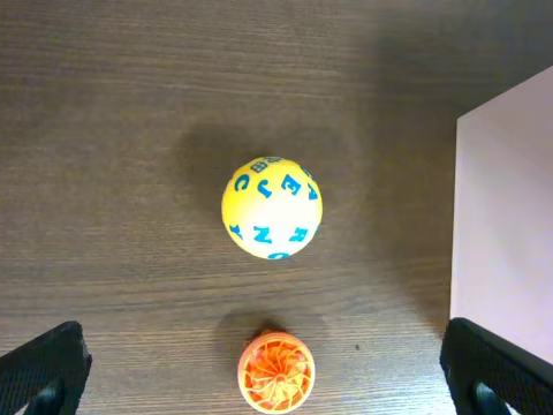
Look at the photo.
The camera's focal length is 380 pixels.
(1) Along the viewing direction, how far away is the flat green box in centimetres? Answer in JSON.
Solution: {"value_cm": null}
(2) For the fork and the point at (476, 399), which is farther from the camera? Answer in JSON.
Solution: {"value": null}
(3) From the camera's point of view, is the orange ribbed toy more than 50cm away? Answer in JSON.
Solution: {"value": false}
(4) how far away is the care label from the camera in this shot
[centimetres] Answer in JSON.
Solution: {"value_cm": null}
